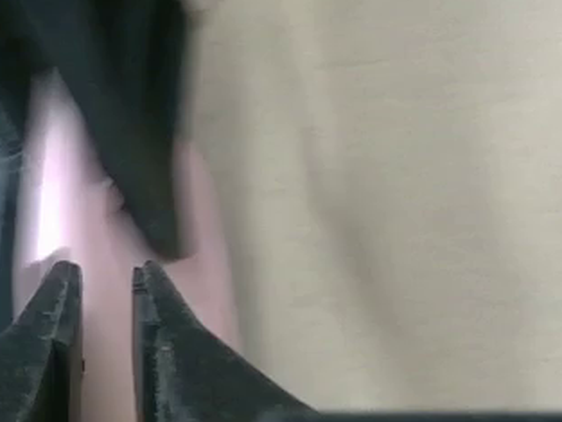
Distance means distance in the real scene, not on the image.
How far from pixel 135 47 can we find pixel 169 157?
0.099 ft

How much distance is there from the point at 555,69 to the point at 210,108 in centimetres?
14.2

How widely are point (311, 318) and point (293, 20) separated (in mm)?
129

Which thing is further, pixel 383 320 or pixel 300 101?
pixel 300 101

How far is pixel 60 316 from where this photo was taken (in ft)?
0.347

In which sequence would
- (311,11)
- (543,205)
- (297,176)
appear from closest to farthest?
(543,205), (297,176), (311,11)

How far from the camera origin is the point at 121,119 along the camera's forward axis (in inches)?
7.32

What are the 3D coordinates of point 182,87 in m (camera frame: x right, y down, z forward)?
(-0.029, -0.035, 0.221)

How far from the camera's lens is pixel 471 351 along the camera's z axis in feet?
0.832

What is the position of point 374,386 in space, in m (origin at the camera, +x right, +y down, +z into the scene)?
(0.028, 0.057, 0.267)

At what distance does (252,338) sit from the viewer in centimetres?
29.9

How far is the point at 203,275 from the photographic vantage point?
0.676 ft

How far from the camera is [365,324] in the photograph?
0.276 metres

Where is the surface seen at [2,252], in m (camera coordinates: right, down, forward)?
(-0.145, 0.022, 0.390)

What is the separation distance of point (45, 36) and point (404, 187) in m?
0.148

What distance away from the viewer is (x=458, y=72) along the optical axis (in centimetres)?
28.7

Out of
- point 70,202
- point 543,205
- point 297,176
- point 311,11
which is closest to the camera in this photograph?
point 70,202

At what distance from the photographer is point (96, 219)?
0.178 m

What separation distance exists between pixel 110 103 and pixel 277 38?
168mm

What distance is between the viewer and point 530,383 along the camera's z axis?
24.2 centimetres

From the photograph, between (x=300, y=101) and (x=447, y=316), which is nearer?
(x=447, y=316)

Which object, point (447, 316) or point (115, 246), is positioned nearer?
point (115, 246)

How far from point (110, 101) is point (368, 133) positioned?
137mm
